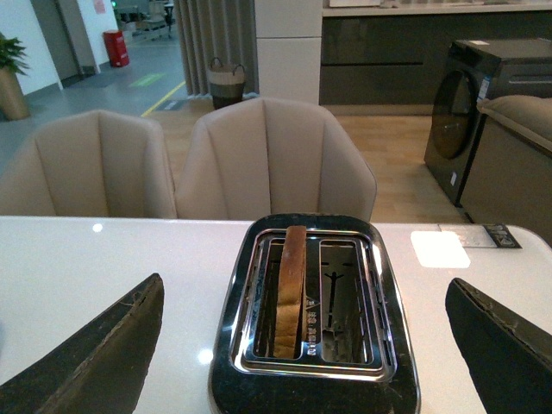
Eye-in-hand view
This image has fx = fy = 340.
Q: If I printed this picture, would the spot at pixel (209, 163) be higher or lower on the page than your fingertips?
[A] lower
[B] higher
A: [B] higher
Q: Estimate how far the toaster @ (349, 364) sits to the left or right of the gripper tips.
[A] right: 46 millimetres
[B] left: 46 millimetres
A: [A] right: 46 millimetres
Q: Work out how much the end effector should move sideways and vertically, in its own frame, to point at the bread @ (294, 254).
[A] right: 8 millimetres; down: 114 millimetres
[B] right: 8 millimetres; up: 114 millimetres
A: [A] right: 8 millimetres; down: 114 millimetres
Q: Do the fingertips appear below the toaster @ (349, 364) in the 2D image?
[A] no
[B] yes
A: [A] no
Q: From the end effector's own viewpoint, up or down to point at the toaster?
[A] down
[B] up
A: [A] down
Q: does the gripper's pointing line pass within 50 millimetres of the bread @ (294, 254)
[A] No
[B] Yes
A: [A] No
